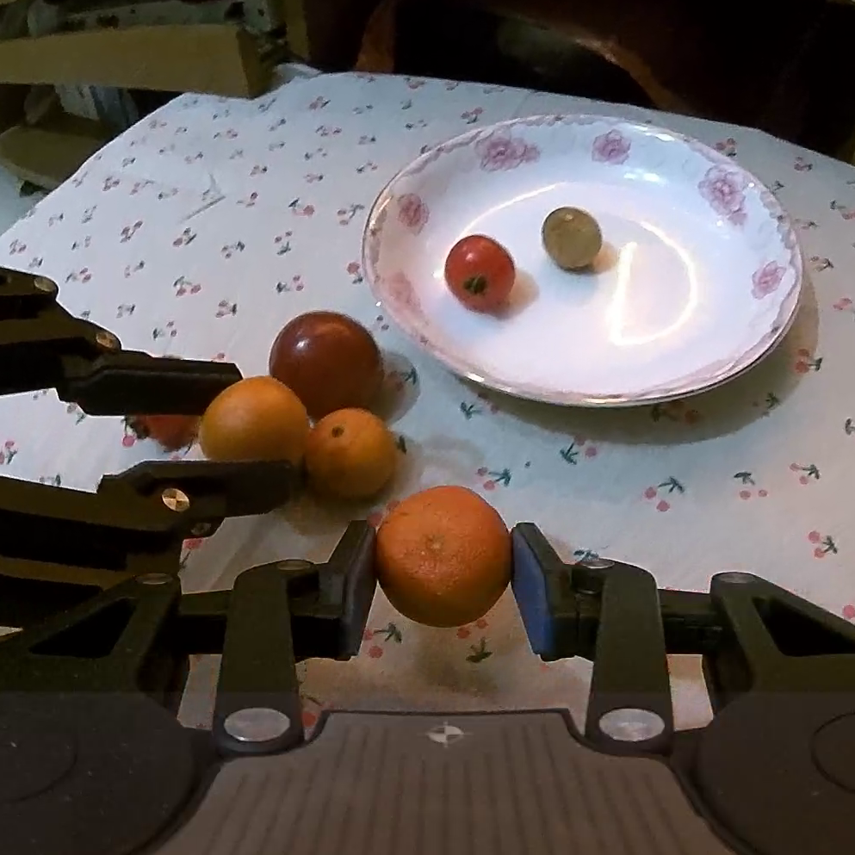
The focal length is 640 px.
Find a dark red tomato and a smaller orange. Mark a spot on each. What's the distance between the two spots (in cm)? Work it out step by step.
Dark red tomato: pixel (326, 362), depth ≈ 21.9 cm
Smaller orange: pixel (352, 453), depth ≈ 20.7 cm
Gap across the image ≈ 3.2 cm
Depth gap = 21.9 - 20.7 = 1.2 cm
Distance = √(gap across the image² + depth gap²) = √(3.2² + 1.2²) = 3.4 cm
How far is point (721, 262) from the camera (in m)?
0.259
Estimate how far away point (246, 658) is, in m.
0.068
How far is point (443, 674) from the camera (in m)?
0.177
